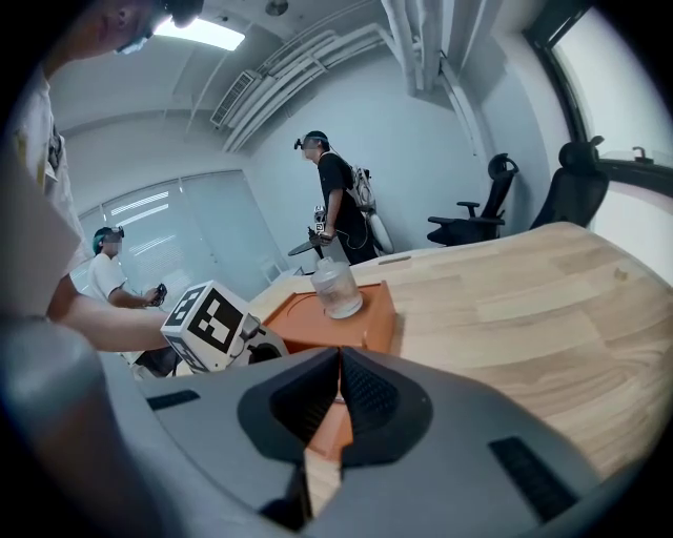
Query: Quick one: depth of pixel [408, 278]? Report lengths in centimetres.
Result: 40.8 centimetres
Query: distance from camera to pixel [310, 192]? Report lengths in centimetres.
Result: 213.5 centimetres
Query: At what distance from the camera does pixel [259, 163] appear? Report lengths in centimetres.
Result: 221.9 centimetres
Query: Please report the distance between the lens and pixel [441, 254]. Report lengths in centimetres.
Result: 44.8 centimetres
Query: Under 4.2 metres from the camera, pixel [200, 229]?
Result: Yep
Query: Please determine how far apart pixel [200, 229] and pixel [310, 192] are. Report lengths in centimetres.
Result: 162.4 centimetres
